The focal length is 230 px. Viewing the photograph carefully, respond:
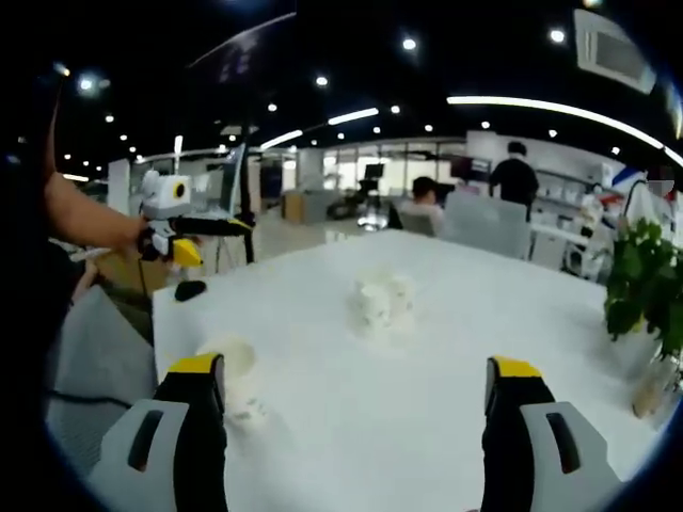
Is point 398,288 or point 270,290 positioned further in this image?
point 270,290

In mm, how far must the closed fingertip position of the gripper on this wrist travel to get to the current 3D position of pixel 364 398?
182

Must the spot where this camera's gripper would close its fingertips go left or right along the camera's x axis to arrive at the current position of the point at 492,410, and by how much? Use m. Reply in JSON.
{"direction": "right", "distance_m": 0.046}

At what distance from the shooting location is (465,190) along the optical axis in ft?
8.876

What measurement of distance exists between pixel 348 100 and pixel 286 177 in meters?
2.888

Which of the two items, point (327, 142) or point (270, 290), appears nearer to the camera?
point (270, 290)

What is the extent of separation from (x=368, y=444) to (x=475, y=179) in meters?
3.144

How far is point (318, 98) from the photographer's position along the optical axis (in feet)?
11.585

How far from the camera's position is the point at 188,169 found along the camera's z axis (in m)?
4.756

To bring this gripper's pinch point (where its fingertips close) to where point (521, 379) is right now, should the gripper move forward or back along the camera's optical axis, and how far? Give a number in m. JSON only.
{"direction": "back", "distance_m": 0.060}

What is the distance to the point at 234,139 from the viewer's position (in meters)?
5.266

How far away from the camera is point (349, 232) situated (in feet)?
15.959

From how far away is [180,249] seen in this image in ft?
0.711

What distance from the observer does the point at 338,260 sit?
0.765 metres

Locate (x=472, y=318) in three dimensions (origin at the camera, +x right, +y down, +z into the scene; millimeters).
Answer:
(262, 128, 434)

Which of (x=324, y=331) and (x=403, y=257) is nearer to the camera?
(x=324, y=331)

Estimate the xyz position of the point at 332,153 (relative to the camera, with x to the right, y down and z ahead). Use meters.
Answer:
(-0.542, -2.921, 5.699)

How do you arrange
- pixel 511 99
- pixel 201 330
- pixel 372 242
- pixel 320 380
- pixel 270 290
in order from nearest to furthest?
1. pixel 320 380
2. pixel 201 330
3. pixel 270 290
4. pixel 372 242
5. pixel 511 99

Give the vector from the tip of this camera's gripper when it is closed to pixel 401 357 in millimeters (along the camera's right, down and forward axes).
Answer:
(69, 103, 208)

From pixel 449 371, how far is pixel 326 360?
0.639ft

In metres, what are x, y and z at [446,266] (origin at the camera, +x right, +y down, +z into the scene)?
(0.331, 0.022, 0.748)

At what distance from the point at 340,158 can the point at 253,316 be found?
19.791 feet

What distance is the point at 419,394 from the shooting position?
261mm

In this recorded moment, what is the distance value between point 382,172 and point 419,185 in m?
3.038

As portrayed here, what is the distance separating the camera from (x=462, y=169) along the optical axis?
2.573 m

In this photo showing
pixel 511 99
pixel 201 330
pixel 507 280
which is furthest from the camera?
pixel 511 99

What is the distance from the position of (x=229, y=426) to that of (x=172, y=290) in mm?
485
